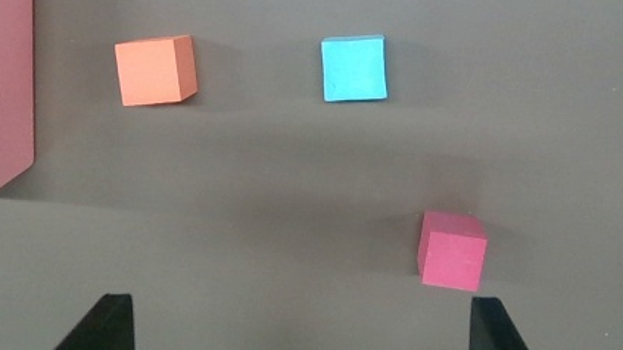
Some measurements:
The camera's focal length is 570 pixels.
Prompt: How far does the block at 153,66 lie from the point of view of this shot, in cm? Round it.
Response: 56 centimeters

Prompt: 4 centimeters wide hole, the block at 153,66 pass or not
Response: no

